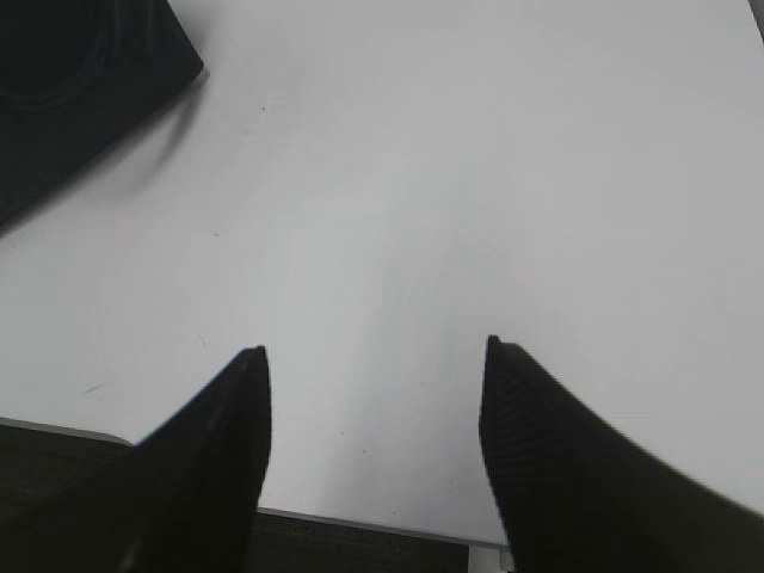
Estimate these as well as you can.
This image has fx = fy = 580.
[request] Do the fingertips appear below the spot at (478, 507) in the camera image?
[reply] no
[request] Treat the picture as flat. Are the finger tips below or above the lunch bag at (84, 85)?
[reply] below
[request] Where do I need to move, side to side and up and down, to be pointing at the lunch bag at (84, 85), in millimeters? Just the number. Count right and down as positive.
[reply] -180, -22
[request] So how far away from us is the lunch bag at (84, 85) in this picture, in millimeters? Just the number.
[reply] 373
